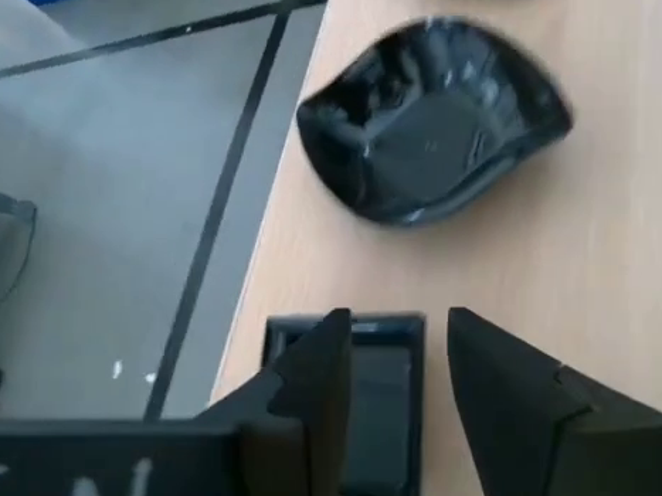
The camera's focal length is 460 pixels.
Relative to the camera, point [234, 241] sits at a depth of 1.49 meters.
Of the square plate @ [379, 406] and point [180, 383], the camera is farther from point [180, 383].
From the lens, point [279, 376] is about 0.07 meters away.
